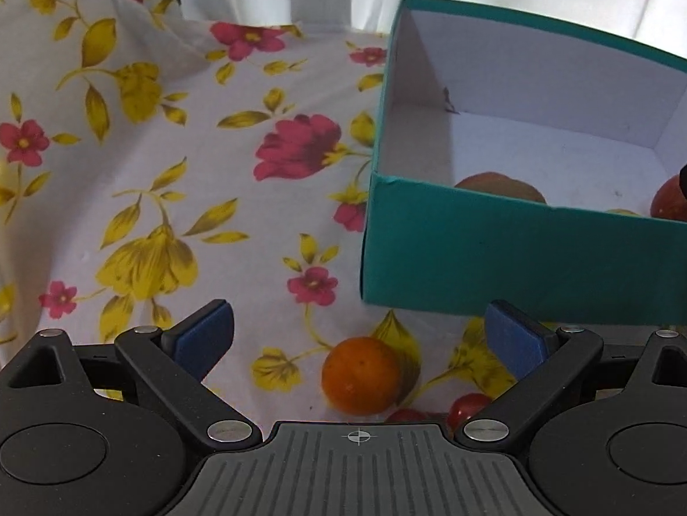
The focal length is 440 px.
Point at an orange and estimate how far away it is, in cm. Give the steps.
Pixel: (361, 374)
Edges: (321, 376), (401, 376)
Apparent size = 401 - 321 = 80 px
Actual size: about 3.9 cm
Distance from the camera = focal length * actual size / apparent size = 440 * 3.9 / 80 = 21.4 cm
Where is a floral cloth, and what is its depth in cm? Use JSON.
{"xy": [123, 163], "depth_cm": 32.8}
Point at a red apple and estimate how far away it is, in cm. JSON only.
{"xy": [673, 202], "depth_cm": 21.2}
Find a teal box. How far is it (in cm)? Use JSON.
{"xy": [531, 263], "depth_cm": 20.1}
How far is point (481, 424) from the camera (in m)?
0.060
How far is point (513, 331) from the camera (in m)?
0.121
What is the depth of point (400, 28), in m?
0.331
